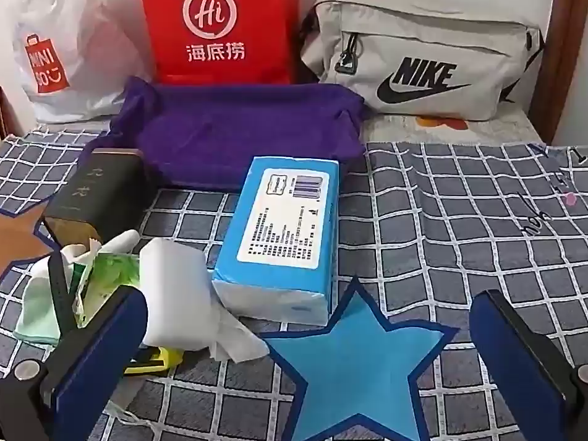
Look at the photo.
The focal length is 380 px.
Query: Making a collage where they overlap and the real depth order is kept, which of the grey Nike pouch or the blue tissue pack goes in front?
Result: The blue tissue pack
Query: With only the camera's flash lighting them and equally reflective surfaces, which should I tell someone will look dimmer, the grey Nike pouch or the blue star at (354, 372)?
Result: The grey Nike pouch
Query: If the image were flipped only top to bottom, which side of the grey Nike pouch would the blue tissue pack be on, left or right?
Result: Left
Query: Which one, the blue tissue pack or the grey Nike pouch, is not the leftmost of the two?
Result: The grey Nike pouch
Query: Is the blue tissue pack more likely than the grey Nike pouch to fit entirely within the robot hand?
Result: Yes
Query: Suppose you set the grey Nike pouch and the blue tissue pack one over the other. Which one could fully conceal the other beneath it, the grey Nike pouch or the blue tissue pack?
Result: The grey Nike pouch
